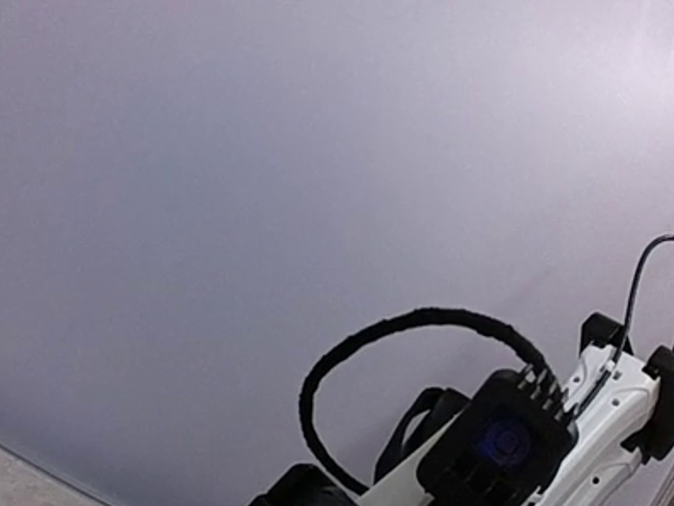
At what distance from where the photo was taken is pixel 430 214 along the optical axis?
61.0 cm

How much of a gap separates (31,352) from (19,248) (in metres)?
0.129

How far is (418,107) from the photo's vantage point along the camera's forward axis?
1.972 feet

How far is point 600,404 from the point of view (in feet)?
1.265

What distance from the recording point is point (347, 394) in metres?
0.631

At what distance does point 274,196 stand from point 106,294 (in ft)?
0.739

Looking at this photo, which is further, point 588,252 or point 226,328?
point 226,328

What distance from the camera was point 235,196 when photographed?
626 mm

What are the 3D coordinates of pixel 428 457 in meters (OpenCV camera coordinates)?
(0.030, 0.066, 0.186)

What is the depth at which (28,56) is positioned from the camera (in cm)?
63.3

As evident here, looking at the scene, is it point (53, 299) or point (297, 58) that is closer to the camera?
point (297, 58)

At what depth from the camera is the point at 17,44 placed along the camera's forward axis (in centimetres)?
63.3

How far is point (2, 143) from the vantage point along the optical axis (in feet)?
2.119

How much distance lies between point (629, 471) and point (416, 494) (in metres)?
0.324

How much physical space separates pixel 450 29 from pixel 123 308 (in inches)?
18.48

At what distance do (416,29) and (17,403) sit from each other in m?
0.652

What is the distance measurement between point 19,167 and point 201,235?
0.249 m

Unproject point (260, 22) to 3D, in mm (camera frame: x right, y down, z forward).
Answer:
(-78, -246, 607)

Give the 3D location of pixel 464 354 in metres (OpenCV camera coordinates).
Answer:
(0.134, 0.104, 0.615)

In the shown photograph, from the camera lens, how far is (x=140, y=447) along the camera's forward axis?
2.172ft
